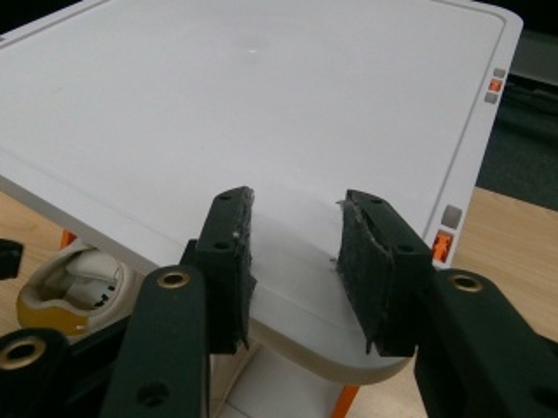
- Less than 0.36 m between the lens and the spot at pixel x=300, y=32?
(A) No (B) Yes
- (B) Yes
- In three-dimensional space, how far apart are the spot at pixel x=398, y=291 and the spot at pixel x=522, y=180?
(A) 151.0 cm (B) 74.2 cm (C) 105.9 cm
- (A) 151.0 cm
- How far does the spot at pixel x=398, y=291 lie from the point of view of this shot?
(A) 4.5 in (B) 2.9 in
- (B) 2.9 in
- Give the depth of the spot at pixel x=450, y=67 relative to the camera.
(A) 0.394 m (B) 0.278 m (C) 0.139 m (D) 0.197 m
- (D) 0.197 m
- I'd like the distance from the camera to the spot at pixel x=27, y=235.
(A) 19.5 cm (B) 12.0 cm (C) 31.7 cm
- (C) 31.7 cm
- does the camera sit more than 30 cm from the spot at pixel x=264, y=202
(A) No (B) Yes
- (A) No
